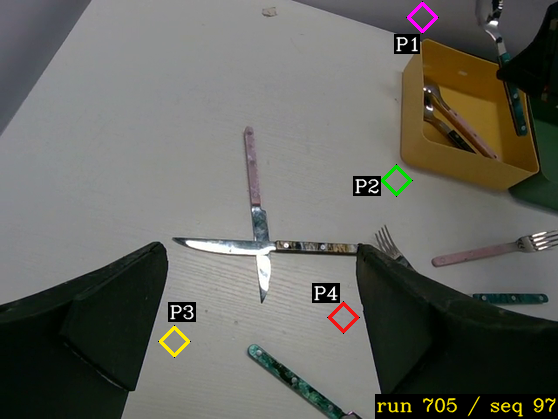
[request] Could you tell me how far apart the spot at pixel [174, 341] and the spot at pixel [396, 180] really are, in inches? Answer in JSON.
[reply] {"value_in": 14.1}
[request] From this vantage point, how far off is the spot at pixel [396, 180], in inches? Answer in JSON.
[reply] {"value_in": 19.3}
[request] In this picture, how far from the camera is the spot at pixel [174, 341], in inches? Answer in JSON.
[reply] {"value_in": 13.9}
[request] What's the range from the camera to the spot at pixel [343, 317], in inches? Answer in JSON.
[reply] {"value_in": 15.6}
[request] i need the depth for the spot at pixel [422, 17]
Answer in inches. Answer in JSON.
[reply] {"value_in": 24.2}
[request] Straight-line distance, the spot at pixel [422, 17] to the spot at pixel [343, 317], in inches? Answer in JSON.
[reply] {"value_in": 22.0}
